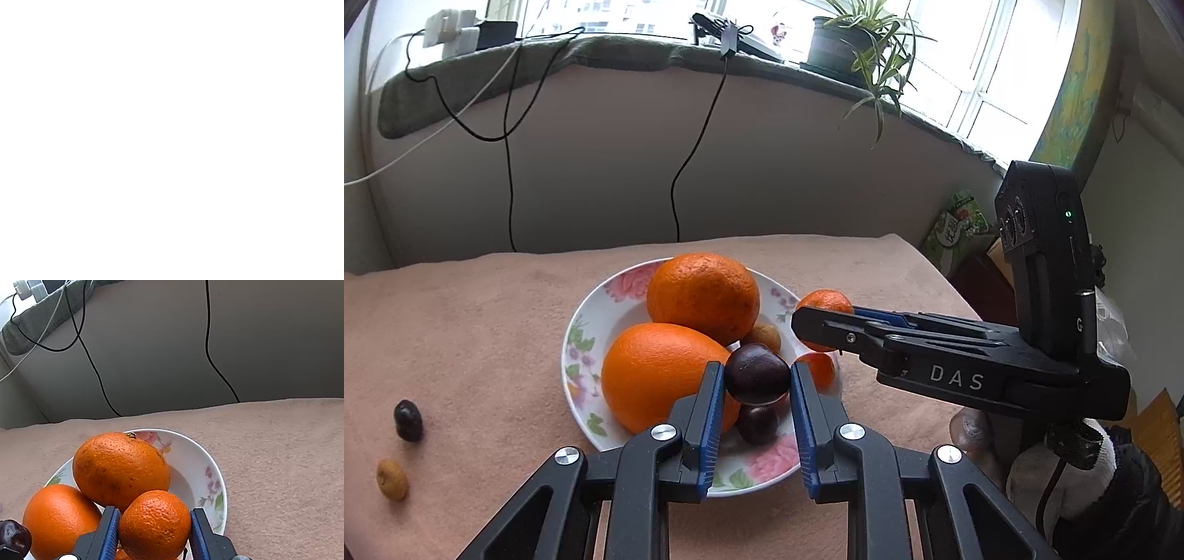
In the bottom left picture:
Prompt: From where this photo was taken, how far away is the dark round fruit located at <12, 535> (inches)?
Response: 3.8 in or so.

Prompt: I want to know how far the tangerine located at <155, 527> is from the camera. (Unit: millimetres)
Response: 95 mm, roughly.

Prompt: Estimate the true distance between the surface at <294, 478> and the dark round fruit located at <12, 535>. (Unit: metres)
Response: roughly 0.199 m

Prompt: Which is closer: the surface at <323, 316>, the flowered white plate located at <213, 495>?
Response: It looks like the flowered white plate located at <213, 495> is nearer.

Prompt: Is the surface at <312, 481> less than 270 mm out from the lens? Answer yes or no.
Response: yes

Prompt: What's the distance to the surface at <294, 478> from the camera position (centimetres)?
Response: About 17.7 cm.

